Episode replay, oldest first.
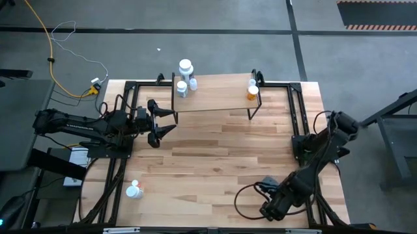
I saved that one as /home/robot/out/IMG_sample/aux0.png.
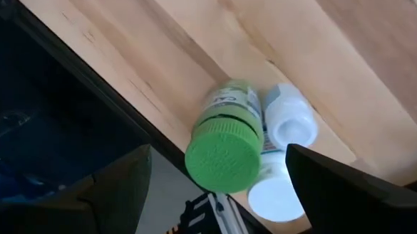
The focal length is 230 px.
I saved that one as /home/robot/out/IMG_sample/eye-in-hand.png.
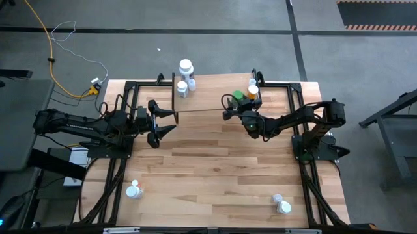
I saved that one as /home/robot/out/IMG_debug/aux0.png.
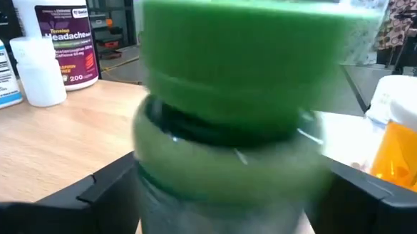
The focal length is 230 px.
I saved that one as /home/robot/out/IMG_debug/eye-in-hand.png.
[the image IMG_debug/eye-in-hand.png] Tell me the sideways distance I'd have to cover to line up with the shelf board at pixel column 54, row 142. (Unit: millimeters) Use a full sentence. The lateral shift required before the jaws line up with the shelf board at pixel column 54, row 142 is 118 millimeters left.
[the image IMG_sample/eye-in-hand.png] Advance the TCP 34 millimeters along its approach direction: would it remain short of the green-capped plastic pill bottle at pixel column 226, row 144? Nope.
